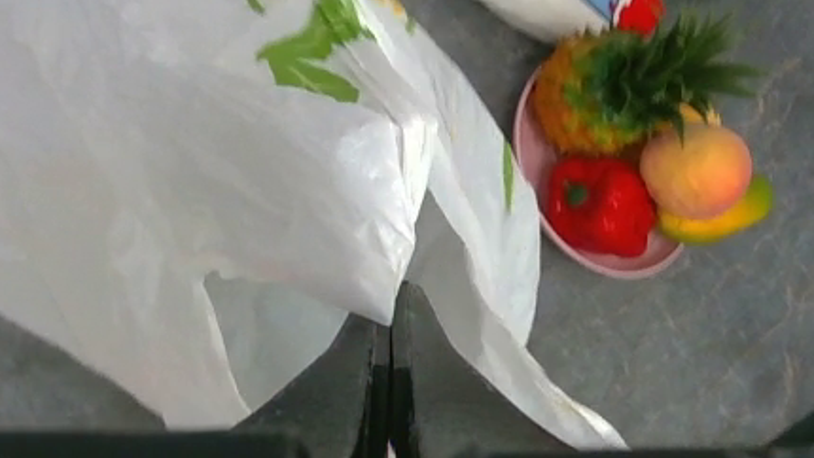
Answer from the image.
> Which half of the photo, left or right, would you crop off to keep the peach?
left
> With x increasing rightward, is the step dx from the image centre to the yellow mango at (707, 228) positive?
yes
> Compared with the spot now at the image centre, does the yellow mango slip out of the picture earlier or later when the camera turns right?
later
